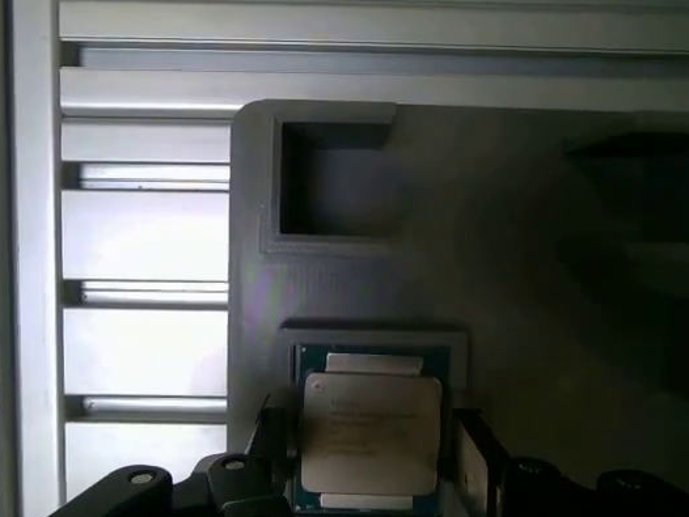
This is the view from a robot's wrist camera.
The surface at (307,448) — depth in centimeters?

Around 15.7 centimetres.

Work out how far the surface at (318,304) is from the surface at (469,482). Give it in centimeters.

About 6.8 centimetres.

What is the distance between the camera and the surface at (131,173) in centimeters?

Approximately 17.1 centimetres.

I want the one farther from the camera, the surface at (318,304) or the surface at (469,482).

The surface at (318,304) lies farther out.

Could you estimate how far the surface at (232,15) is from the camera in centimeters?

Looks like 16.9 centimetres.

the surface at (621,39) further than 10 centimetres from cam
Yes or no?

yes

